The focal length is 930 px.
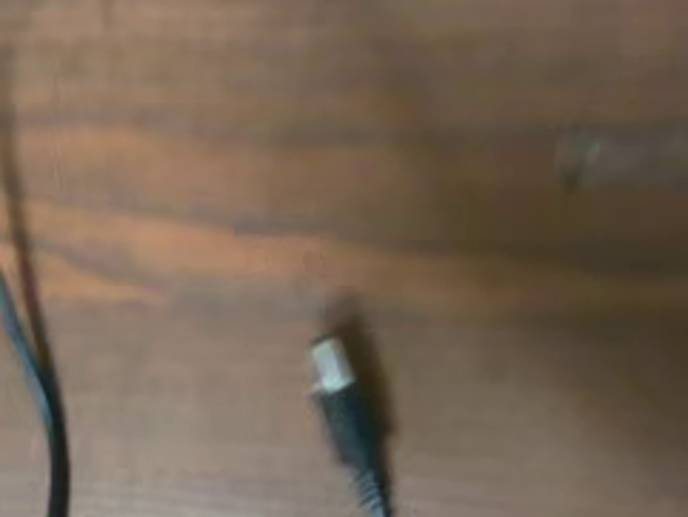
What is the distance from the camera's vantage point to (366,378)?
0.25 metres

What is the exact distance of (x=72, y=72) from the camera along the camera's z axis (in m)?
0.27

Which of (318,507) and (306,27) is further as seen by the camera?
(306,27)

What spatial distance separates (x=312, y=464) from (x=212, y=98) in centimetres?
10.7

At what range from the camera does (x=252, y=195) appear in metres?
0.26

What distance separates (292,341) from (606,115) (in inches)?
3.87

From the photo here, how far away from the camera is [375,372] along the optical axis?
246 millimetres

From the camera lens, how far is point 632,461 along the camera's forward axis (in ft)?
0.78

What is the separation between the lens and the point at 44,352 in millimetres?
251

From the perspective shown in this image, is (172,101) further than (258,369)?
Yes

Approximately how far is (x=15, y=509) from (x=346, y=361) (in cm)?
9.9

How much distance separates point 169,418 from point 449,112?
0.363 ft

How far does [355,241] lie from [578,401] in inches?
2.68

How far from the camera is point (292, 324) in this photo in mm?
250

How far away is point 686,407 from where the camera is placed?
0.790 feet

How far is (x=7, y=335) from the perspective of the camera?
0.830 ft

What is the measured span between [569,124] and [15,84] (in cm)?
15.7

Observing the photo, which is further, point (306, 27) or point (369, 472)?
point (306, 27)

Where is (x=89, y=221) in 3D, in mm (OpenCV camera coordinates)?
(-73, -11, 261)

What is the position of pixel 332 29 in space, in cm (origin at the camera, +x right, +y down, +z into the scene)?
(-0.5, -6.4, 27.2)

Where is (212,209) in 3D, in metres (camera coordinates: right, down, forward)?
(-0.037, -0.014, 0.260)
